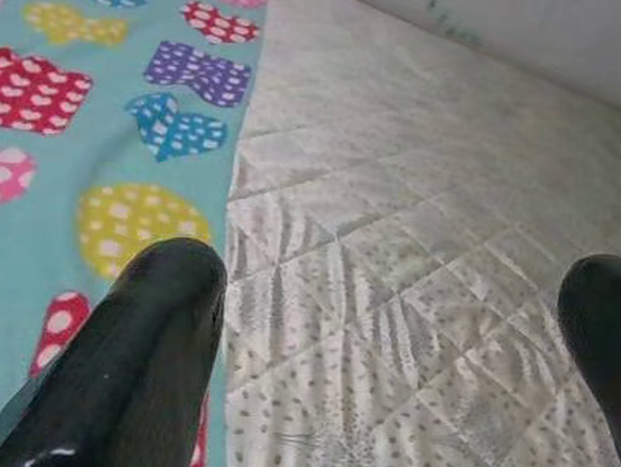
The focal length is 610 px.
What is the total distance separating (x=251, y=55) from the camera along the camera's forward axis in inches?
37.27

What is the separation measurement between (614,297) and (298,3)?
1201 mm

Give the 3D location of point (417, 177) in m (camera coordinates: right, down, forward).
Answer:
(0.156, -0.082, 0.867)

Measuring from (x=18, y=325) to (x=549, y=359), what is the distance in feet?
1.755

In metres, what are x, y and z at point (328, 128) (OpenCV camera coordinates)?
(0.027, -0.152, 0.873)

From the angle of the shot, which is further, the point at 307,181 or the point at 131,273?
the point at 307,181

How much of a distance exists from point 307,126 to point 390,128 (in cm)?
16.2

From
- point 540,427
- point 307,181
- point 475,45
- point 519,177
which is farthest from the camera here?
point 475,45

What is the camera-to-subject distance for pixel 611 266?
9.2 centimetres

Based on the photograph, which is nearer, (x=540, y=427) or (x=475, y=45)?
(x=540, y=427)

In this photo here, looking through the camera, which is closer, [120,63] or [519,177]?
[120,63]

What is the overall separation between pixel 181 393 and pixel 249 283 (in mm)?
508

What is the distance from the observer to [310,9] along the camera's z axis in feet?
3.925

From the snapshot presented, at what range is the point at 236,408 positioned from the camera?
1.583ft

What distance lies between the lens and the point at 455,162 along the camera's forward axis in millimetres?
951

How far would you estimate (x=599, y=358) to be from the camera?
0.296ft

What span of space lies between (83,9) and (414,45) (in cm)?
70.1

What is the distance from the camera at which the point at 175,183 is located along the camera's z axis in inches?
25.75

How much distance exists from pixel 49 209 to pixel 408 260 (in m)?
0.385

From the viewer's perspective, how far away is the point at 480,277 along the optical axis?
29.03 inches

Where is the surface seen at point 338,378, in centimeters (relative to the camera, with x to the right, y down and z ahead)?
(2.6, 13.1, 54.1)

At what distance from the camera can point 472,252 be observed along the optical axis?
77.3 cm

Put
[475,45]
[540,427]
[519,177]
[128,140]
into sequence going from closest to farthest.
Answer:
[540,427] < [128,140] < [519,177] < [475,45]
